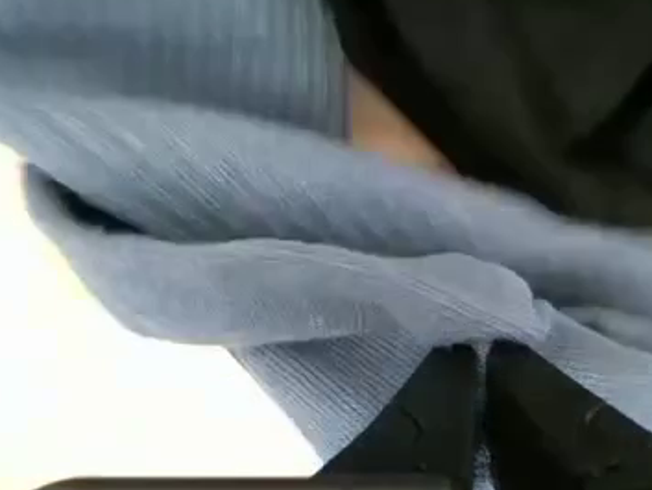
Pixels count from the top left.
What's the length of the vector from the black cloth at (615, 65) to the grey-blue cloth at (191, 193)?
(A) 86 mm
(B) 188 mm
A
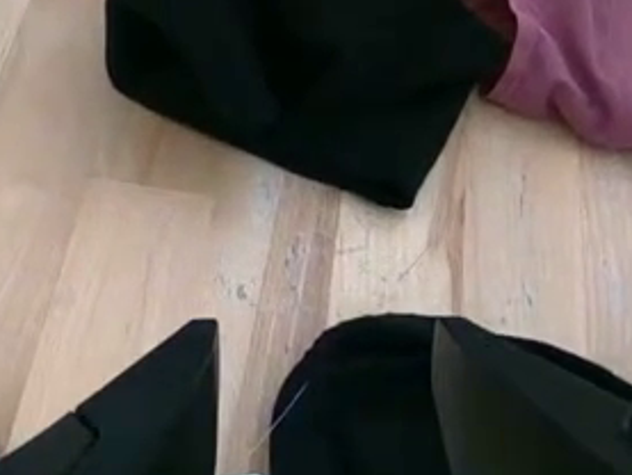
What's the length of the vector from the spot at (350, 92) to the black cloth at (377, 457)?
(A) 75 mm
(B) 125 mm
B
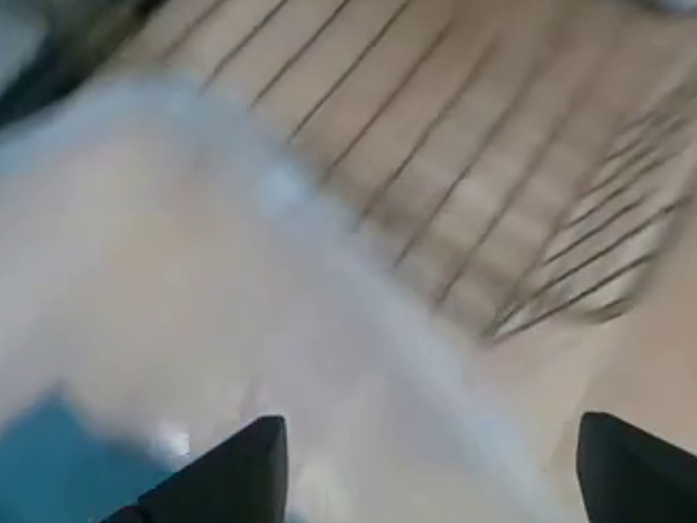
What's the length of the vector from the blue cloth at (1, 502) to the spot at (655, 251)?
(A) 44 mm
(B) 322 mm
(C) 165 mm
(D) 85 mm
B
